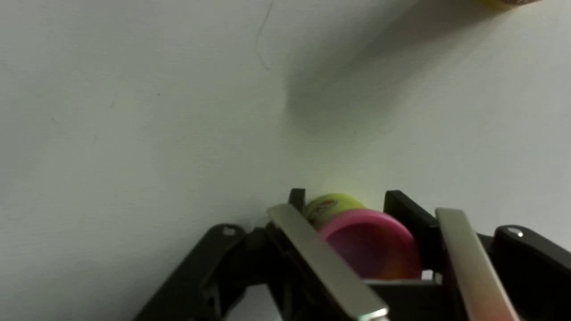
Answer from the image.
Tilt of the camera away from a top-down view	9°
